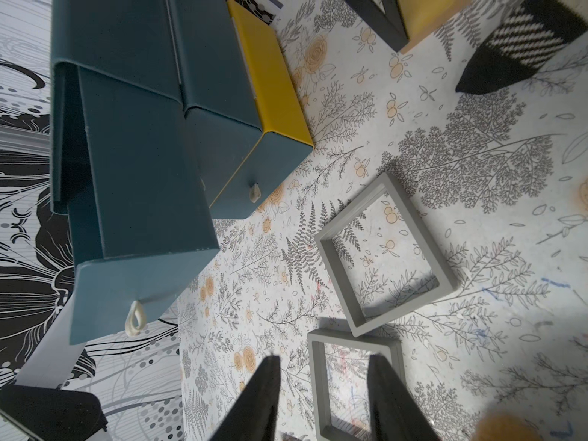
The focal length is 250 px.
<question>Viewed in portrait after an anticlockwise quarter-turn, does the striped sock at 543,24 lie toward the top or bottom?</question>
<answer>Top</answer>
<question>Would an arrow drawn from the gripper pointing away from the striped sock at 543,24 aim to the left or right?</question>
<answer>Left</answer>
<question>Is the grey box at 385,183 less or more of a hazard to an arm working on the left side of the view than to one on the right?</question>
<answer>Less</answer>
